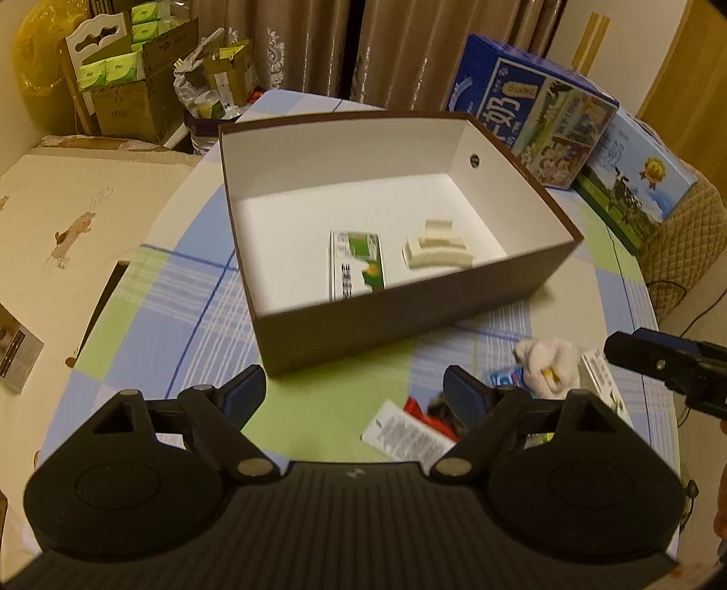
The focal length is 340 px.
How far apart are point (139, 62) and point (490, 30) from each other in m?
1.29

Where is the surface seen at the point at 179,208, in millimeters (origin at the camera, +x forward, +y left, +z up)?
(397, 233, 105)

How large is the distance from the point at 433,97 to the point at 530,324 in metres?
1.35

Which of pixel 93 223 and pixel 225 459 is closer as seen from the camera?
pixel 225 459

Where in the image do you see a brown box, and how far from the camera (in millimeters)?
[364,327], 271 millimeters

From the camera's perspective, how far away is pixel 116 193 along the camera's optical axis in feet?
2.52

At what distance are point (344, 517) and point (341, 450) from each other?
24.6cm

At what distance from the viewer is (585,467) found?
1.98 inches

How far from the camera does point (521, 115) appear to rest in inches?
16.50

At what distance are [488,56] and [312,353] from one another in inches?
17.00

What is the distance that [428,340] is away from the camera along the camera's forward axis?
348 mm

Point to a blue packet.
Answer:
(507, 378)

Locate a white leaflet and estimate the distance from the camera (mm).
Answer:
(405, 436), 266 mm

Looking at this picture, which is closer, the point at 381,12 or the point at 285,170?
the point at 285,170

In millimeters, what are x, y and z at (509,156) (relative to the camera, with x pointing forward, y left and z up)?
(378, -196, 168)

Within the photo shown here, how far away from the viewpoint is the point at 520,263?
0.28 meters

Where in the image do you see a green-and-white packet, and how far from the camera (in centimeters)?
(357, 266), 34.5 centimeters

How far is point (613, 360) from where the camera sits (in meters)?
0.15

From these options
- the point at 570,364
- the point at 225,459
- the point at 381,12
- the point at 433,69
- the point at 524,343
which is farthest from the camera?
the point at 433,69

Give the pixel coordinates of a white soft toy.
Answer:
(548,366)

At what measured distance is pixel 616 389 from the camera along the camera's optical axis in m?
0.31

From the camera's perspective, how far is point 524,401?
88 millimetres
